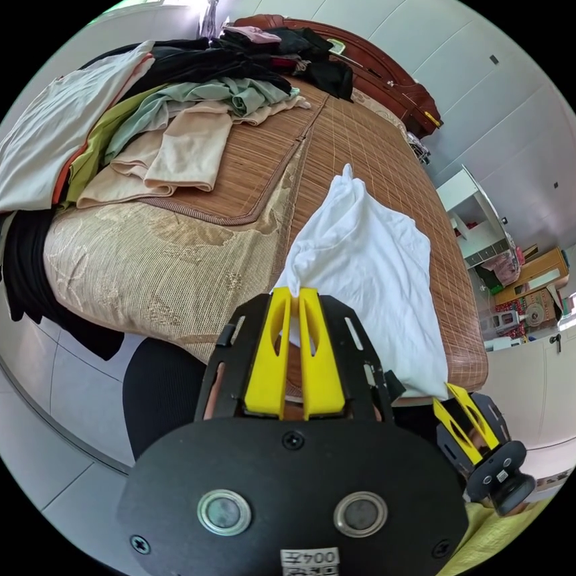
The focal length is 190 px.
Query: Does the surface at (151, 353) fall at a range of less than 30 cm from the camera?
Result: yes
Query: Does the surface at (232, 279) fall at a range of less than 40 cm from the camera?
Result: yes
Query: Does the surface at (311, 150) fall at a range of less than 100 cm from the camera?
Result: yes
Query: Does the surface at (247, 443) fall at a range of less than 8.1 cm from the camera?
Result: yes
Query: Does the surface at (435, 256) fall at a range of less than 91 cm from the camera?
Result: yes
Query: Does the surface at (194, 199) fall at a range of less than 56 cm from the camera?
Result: yes
